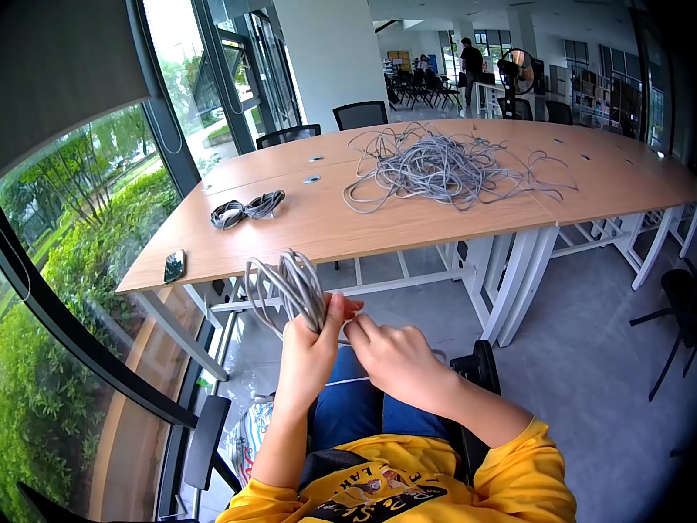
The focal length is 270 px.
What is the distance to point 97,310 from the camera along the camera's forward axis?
92.6cm

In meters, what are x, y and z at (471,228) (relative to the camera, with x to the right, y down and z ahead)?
(0.326, -0.086, 0.654)

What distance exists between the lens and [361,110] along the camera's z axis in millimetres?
2062

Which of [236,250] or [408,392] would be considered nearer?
[408,392]

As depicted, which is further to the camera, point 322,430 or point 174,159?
point 174,159

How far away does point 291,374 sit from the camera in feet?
0.764

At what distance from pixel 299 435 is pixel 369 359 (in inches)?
4.62

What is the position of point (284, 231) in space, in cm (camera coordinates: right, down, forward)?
(-18.0, -8.3, 73.5)

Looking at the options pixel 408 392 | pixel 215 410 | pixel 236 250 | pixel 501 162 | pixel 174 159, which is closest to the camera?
pixel 408 392

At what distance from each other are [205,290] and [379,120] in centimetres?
197.4

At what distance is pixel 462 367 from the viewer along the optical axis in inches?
20.13

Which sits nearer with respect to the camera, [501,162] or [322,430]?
[322,430]

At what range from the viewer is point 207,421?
1.456ft

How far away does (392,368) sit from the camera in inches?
9.44

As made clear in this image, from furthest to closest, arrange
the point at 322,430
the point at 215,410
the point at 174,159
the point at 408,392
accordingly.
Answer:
the point at 174,159
the point at 322,430
the point at 215,410
the point at 408,392

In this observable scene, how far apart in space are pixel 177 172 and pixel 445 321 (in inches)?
67.96

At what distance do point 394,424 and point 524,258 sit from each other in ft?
2.125

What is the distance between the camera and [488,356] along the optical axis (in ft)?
1.597

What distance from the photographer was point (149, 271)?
69.3cm

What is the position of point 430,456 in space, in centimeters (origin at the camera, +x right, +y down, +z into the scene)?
(15.6, 34.9, 37.6)

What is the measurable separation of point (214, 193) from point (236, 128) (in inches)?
57.17

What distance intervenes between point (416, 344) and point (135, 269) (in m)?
0.937

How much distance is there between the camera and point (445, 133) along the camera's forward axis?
1.188 m
